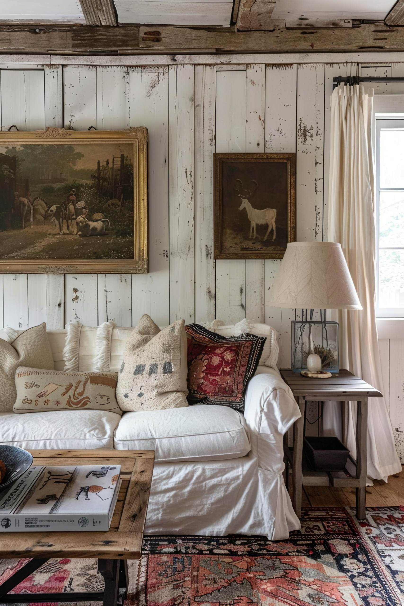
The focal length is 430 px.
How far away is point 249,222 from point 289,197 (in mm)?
298

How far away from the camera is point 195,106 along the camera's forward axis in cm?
273

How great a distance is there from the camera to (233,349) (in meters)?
2.25

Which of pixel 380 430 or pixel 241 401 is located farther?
pixel 380 430

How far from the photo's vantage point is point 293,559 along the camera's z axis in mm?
1742

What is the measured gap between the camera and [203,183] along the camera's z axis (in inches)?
108

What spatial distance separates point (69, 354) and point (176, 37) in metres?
2.06

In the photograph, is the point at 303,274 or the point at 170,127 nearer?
the point at 303,274

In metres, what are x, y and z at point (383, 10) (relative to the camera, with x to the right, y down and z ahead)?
(1.10, -1.77, 2.57)

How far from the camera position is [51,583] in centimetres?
158

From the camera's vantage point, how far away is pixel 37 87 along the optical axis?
273 centimetres

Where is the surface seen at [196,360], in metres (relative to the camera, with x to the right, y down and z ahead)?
(-0.03, 0.31, 2.30)

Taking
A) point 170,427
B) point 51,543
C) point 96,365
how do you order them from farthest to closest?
point 96,365 → point 170,427 → point 51,543

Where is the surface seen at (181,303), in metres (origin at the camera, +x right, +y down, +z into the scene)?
(-0.13, 0.01, 2.78)

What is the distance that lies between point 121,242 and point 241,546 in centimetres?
183

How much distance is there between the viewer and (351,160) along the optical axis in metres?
2.66

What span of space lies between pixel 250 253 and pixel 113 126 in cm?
121

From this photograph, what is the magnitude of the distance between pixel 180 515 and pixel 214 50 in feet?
8.75

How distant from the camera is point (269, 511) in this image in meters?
1.88

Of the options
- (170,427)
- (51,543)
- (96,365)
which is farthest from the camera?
(96,365)

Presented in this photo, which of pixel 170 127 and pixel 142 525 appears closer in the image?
pixel 142 525

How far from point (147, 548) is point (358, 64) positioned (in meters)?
3.01

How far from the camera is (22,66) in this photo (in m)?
2.72
